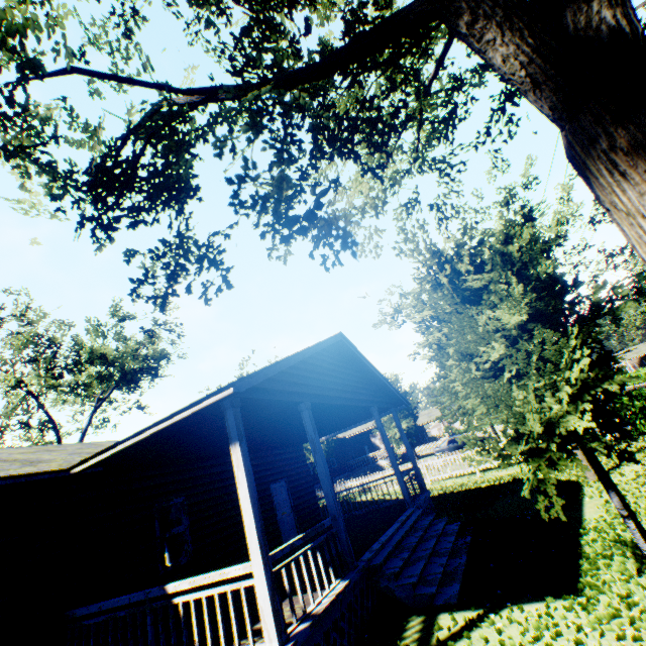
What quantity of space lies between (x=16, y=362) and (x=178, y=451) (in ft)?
75.2

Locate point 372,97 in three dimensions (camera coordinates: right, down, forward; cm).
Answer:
(25, -115, 165)

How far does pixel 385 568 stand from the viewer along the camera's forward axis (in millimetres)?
6746

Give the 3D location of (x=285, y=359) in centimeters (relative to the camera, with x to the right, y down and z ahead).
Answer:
(-77, 75, 654)

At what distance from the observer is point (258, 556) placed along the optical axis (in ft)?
15.1

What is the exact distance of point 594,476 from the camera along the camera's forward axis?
35.0 ft

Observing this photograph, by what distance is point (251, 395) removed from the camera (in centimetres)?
609

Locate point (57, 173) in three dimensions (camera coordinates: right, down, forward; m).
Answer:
(-1.18, -0.66, 1.43)

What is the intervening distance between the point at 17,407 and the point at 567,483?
28.4m

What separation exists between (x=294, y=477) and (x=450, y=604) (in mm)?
9204

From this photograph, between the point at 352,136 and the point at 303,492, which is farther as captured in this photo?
the point at 303,492

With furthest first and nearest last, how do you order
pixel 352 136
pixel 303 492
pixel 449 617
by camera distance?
pixel 303 492 > pixel 449 617 > pixel 352 136

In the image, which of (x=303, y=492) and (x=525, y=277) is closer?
(x=525, y=277)

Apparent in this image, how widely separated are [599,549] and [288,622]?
598 cm

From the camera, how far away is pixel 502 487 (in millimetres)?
14047

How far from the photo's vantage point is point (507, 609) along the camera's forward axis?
5.33m

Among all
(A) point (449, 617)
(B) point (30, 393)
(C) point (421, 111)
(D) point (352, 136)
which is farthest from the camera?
(B) point (30, 393)

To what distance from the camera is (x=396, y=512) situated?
11219mm

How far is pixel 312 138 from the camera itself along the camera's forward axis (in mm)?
1603

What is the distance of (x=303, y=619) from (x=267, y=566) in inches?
40.9

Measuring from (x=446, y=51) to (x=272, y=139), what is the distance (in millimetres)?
2867

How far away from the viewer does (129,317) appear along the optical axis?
2389 centimetres

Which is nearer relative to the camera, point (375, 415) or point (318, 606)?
point (318, 606)
